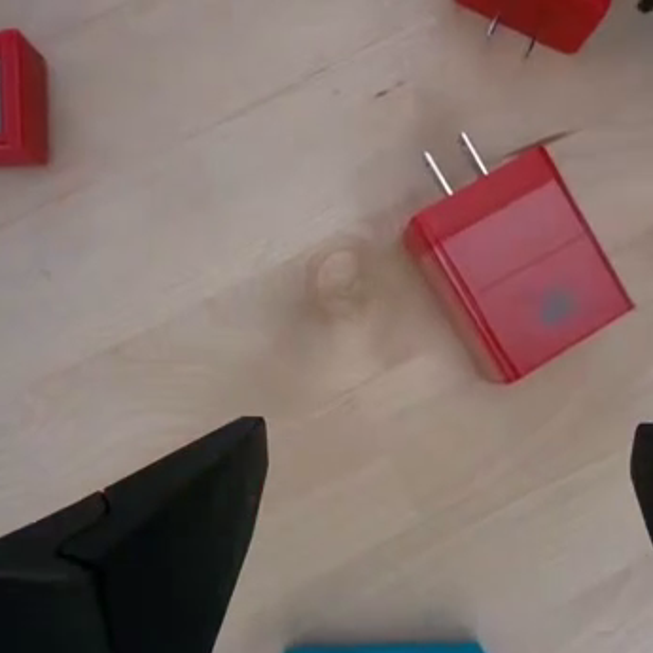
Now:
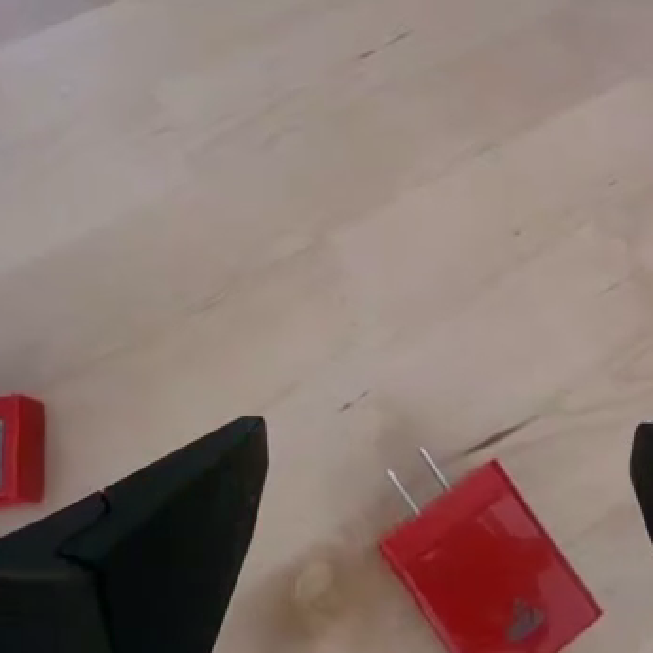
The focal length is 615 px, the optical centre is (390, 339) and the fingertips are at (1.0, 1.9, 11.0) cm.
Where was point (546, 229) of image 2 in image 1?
out of view
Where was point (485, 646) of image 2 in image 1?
[512, 323]
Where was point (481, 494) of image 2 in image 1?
[522, 179]
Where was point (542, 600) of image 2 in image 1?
[574, 287]
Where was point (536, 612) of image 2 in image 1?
[567, 296]
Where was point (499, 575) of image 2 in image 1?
[533, 256]
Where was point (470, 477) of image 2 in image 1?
[511, 162]
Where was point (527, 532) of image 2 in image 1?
[566, 219]
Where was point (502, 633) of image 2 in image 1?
[531, 312]
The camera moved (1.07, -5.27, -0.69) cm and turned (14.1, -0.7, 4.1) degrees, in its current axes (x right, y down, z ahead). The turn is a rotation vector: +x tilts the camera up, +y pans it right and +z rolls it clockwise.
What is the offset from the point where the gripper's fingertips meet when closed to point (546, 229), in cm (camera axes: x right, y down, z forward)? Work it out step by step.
Match in image 1: out of view, so can't triangulate
Depth ≈ 24.7 cm
Right of the camera = (x − centre x) × depth / focal length = (546 − 390) × 24.7 / 615 = 6.3 cm
Down from the camera = (y − centre y) × depth / focal length = (229 − 339) × 24.7 / 615 = -4.4 cm
From the fingertips = (right, down, depth) − fingertips = (6.3, -4.4, 24.7) − (1.0, 1.9, 11.0) = (5.3, -6.3, 13.7) cm
Between the fingers? no
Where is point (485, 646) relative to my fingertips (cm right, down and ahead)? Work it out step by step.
Match in image 1: (512, 323)
Lens distortion: small
With the camera's turn undone = (512, 323) rotated by (-14.1, 0.7, -4.1) degrees = (527, 467)
Parallax in y = 467 − 646 = -179 px
Pixels from centre = 467 − 339 = 128 px
Depth = (focal length × move down − pixels from centre × move ahead) / parallax = (615 × (-5.27) − 128 × (-0.69)) / (-179) = (-3241.05 − (-88.32)) / (-179) = -3152.73 / (-179) = 17.6 cm
Right of the camera = (x − centre x) × depth / focal length = (485 − 390) × 17.6 / 615 = 2.7 cm
Down from the camera = (y − centre y) × depth / focal length = (646 − 339) × 17.6 / 615 = 8.8 cm
From the fingertips = (right, down, depth) − fingertips = (2.7, 8.8, 17.6) − (1.0, 1.9, 11.0) = (1.7, 6.9, 6.6) cm
Between the fingers? no
